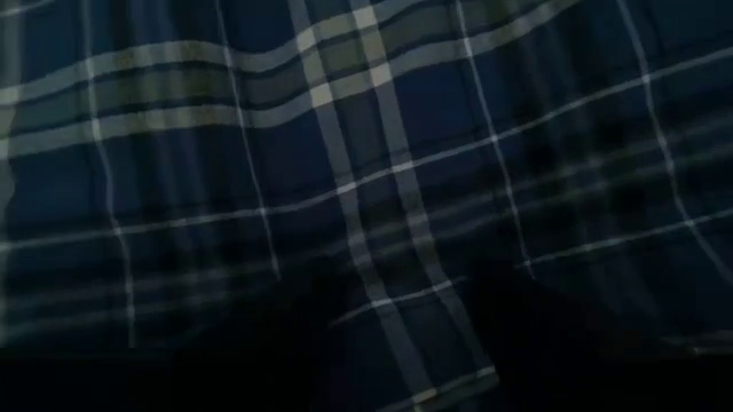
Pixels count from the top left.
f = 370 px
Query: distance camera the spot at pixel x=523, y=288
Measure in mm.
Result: I'd say 82 mm.
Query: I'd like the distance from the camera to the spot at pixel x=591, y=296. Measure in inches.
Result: The depth is 4.4 in.
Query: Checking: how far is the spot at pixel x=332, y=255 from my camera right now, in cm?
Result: The camera is 11.9 cm from the spot at pixel x=332, y=255.
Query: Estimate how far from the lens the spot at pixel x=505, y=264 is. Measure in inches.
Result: 4.4 in or so.
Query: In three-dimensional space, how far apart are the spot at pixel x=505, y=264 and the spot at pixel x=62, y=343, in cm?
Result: Around 14.2 cm, point to point.
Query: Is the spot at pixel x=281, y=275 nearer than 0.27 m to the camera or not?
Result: Yep.
